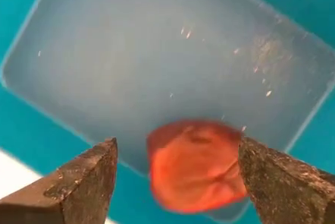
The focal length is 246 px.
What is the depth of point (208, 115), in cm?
19.5
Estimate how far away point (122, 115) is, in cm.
19.8
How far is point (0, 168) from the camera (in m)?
0.209
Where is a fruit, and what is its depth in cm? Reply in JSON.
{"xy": [193, 165], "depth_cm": 14.4}
